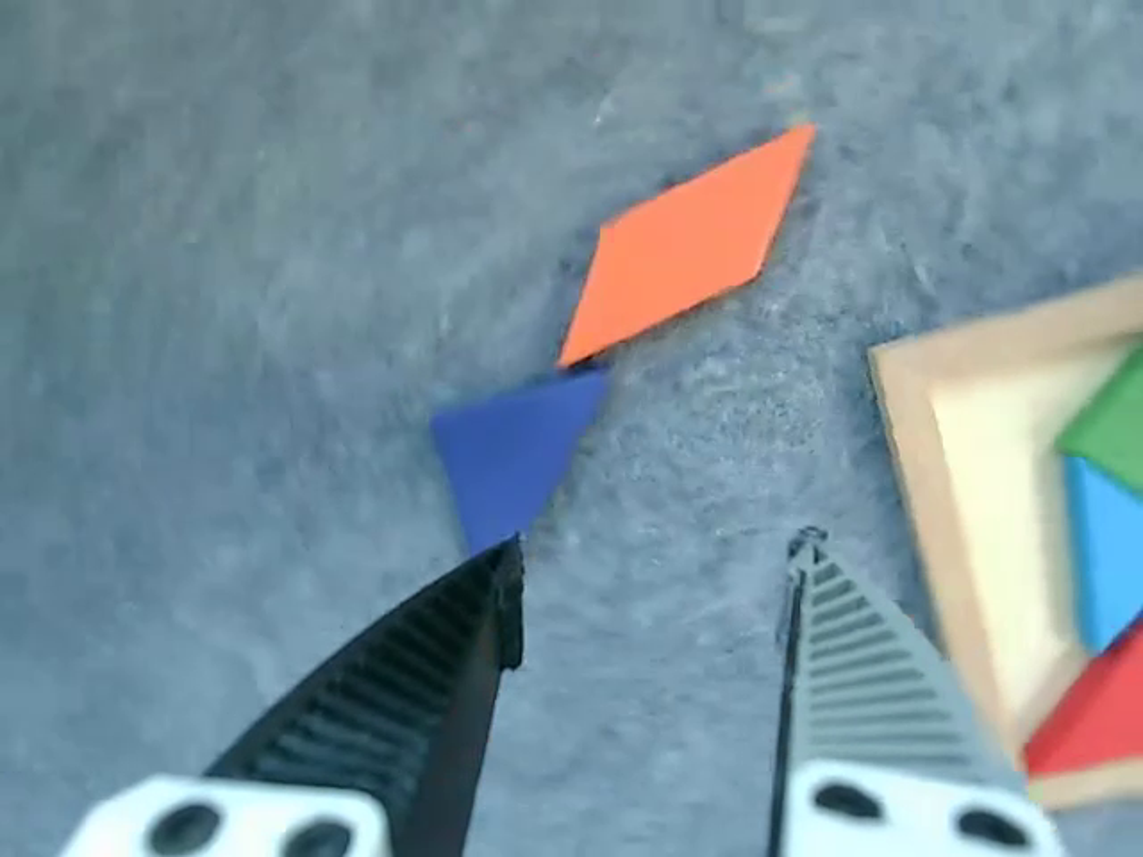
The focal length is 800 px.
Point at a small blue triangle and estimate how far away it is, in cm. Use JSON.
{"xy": [1104, 513], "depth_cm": 17.8}
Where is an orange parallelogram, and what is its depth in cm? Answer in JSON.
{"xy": [688, 245], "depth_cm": 17.7}
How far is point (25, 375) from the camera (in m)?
0.213
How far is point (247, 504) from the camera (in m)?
0.212
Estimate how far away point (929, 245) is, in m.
0.179
